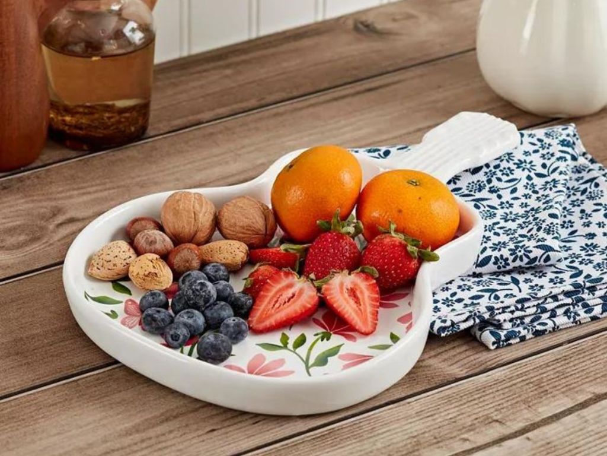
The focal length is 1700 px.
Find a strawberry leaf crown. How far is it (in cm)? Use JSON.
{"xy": [411, 244], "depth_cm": 105.5}
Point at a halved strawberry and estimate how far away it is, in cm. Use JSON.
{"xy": [283, 302], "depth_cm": 103.6}
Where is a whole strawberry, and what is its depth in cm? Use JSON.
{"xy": [395, 258], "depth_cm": 105.1}
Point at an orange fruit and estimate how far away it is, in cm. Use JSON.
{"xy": [409, 207], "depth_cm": 106.8}
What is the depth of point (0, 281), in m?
1.113
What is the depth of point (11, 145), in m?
1.226
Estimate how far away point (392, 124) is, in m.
1.333
